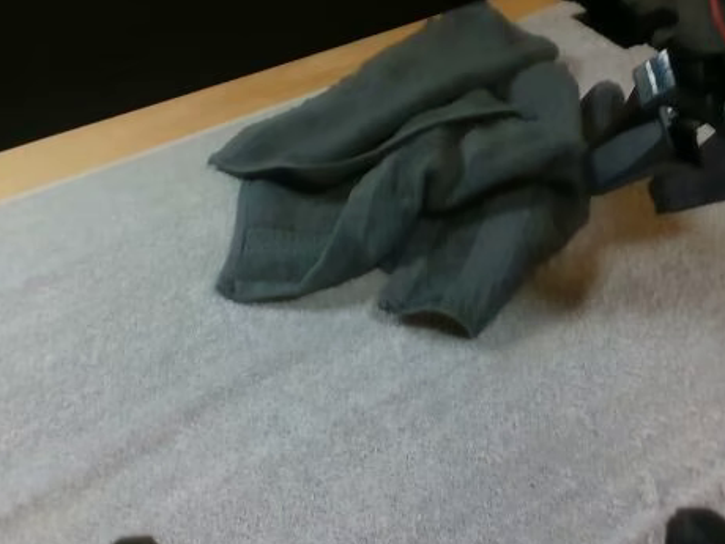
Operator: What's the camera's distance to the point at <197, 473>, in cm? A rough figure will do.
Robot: 44 cm, roughly.
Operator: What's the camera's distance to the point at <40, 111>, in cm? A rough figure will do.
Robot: 70 cm, roughly.
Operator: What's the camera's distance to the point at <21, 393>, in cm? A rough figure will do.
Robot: 47 cm, roughly.
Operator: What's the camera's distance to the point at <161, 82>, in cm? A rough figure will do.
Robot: 74 cm, roughly.
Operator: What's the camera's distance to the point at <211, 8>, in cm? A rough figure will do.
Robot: 73 cm, roughly.
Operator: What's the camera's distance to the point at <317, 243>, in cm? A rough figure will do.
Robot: 55 cm, roughly.
